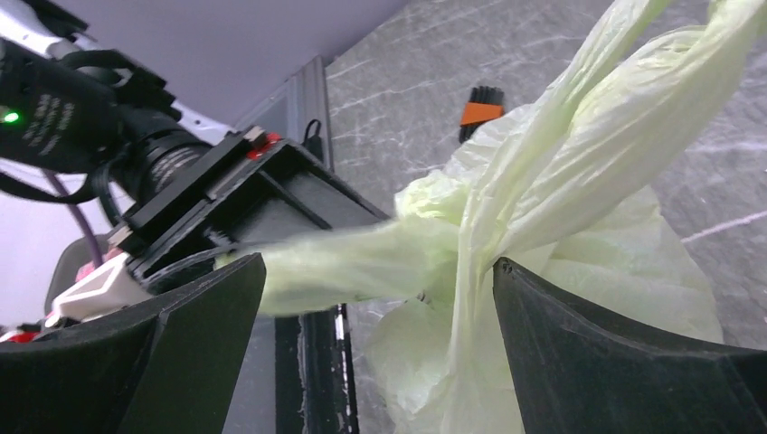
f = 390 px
> Are the gripper fingertips closer than 80 mm to the plastic bag at (523, 201)?
yes
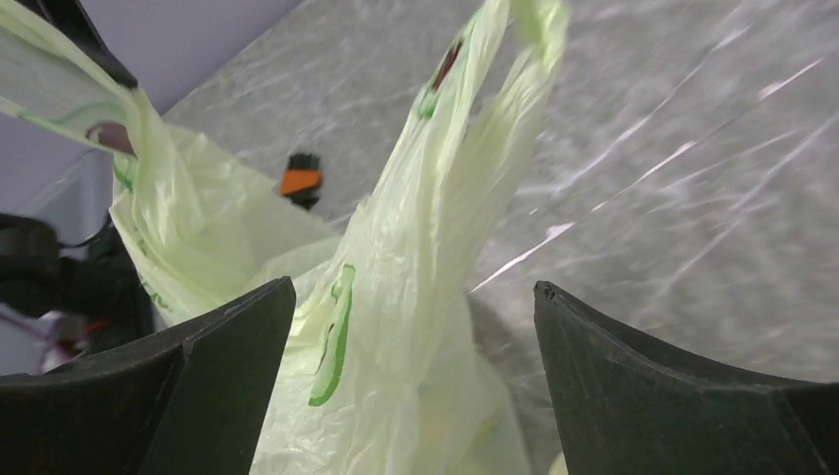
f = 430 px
> Are the gripper fingertips closer than 100 mm to the plastic bag at (392, 405)?
yes
